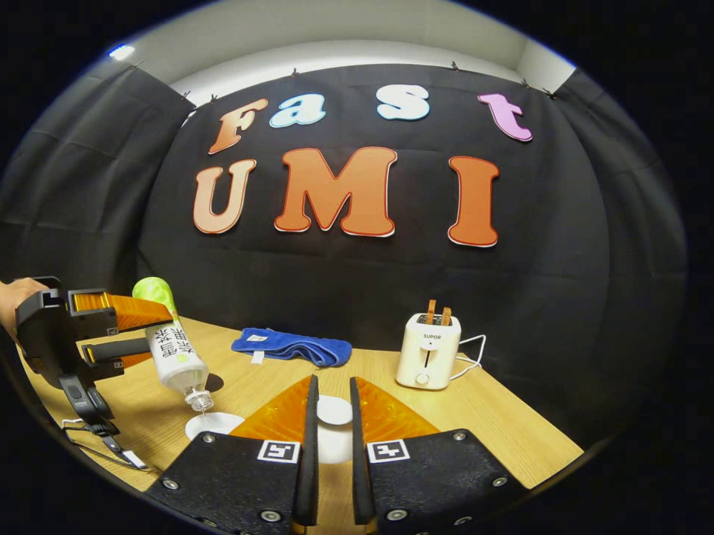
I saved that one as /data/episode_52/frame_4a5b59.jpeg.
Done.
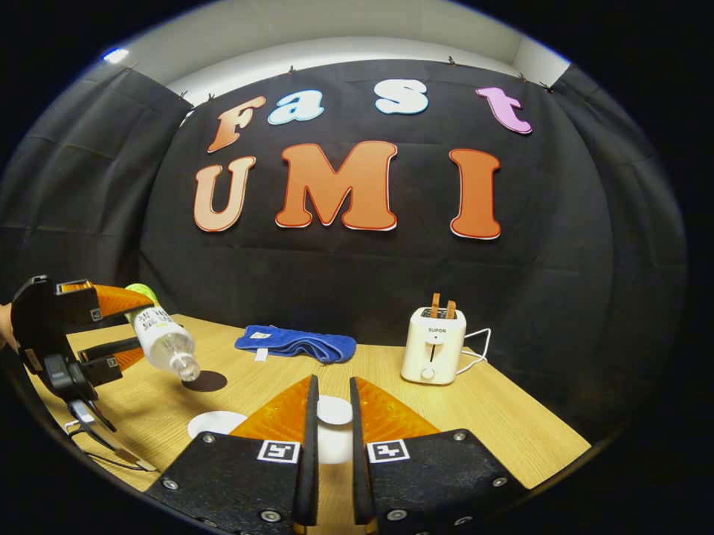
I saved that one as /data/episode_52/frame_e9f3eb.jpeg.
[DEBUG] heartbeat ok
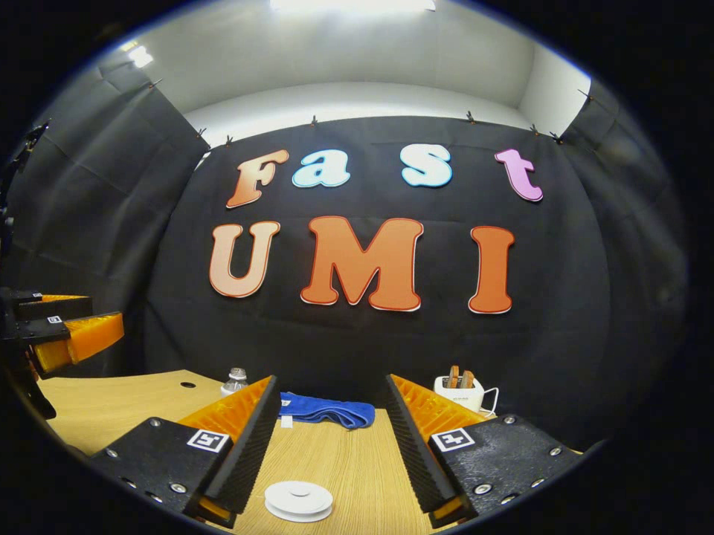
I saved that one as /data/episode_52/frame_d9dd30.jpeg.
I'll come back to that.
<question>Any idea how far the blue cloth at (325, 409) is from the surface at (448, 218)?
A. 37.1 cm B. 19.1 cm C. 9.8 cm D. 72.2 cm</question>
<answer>D.</answer>
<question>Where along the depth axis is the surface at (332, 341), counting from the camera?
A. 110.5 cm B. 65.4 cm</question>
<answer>B.</answer>
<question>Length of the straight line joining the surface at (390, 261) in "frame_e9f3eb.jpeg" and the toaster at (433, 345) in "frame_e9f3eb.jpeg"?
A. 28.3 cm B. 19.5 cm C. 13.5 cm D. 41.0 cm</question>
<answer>A.</answer>
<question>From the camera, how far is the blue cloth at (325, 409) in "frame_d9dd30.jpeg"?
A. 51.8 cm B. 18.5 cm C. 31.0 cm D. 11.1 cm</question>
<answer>A.</answer>
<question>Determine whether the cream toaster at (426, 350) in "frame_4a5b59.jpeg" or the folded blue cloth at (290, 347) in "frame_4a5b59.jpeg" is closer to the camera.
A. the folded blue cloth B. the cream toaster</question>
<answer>B.</answer>
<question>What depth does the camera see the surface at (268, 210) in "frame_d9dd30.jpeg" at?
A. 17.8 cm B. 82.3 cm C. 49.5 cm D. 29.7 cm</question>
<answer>B.</answer>
